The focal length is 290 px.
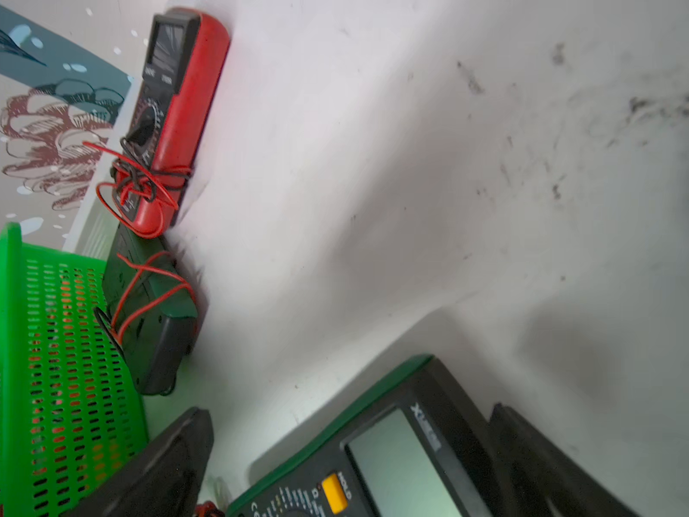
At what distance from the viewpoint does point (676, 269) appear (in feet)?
0.300

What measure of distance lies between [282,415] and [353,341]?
2.94 inches

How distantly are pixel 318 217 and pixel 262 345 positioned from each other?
94mm

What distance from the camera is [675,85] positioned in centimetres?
9.4

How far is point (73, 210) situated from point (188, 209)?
474 millimetres

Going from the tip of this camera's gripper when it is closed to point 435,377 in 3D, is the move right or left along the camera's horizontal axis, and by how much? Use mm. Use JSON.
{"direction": "right", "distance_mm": 35}

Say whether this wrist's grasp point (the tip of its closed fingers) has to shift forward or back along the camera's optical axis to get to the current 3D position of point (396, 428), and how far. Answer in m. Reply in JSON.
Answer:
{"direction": "forward", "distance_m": 0.022}

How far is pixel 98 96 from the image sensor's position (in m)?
0.439

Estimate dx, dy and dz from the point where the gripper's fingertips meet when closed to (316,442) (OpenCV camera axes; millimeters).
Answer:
(-15, 35, 48)

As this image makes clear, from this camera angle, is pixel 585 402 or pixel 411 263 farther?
pixel 411 263

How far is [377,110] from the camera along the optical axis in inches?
6.35

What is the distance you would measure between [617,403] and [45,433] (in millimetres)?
356

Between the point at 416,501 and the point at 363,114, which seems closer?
the point at 416,501

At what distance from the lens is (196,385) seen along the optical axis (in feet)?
0.824

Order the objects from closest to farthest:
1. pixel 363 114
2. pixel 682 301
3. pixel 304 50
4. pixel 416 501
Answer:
1. pixel 682 301
2. pixel 416 501
3. pixel 363 114
4. pixel 304 50

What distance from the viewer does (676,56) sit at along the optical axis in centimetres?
9.4

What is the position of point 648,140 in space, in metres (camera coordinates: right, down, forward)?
(0.103, -0.037, 0.097)

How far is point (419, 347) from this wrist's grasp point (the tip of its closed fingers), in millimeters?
57

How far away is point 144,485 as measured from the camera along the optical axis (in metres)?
0.070

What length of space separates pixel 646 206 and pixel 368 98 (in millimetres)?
131

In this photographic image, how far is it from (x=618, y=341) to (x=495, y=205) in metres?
0.061

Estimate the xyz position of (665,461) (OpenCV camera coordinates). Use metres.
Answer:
(0.101, 0.060, 0.090)

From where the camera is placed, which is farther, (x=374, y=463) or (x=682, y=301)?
(x=374, y=463)

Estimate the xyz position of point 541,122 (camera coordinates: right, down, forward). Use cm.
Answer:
(7.9, -5.1, 11.5)

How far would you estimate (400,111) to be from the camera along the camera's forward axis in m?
0.153

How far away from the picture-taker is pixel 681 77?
0.306 feet

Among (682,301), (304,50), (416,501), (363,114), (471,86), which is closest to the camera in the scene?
(682,301)
